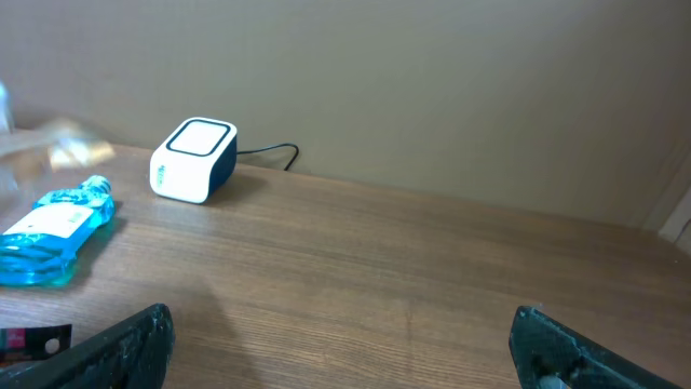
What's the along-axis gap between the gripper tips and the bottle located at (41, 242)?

20.3 centimeters along the approach axis.

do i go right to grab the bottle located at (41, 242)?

no

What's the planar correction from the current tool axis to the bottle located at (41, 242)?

Move 28.4 centimeters left and 10.6 centimeters down.

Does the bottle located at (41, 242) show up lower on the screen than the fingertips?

No.

